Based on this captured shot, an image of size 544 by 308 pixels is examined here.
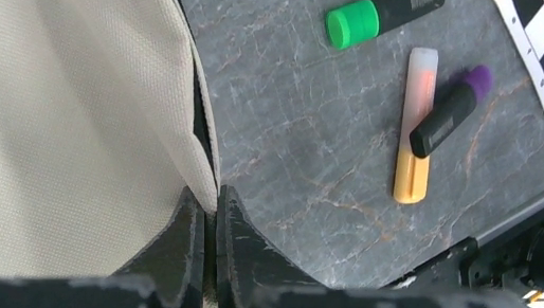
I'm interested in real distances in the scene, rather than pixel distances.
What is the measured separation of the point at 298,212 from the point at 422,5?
0.567 feet

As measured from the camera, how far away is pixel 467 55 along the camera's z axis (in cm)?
39.3

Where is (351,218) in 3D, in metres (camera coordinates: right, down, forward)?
(0.058, 0.048, 0.355)

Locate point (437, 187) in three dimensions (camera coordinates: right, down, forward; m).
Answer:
(0.136, 0.028, 0.399)

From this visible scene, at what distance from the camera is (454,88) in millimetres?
369

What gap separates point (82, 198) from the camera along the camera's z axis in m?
0.165

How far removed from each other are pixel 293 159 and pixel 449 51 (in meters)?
0.165

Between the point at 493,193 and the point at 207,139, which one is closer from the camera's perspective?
the point at 207,139

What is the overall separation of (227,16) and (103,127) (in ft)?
0.466

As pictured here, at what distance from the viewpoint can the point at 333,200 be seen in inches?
13.50

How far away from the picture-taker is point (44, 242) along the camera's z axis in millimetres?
168

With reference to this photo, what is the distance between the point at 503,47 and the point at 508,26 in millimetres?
17

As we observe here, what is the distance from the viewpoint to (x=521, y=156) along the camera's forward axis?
0.453 meters

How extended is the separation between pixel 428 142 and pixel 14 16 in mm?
278

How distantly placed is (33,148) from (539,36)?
17.34 inches

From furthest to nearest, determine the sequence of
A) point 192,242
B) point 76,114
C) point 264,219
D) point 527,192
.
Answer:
point 527,192 → point 264,219 → point 76,114 → point 192,242

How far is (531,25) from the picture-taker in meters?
0.428

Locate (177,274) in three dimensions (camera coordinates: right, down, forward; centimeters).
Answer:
(-1.7, 2.1, 8.0)

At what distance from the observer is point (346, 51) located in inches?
12.84

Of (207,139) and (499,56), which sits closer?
(207,139)

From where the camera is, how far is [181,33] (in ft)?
0.374

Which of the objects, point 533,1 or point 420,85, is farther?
point 533,1

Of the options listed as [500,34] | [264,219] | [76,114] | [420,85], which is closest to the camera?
[76,114]
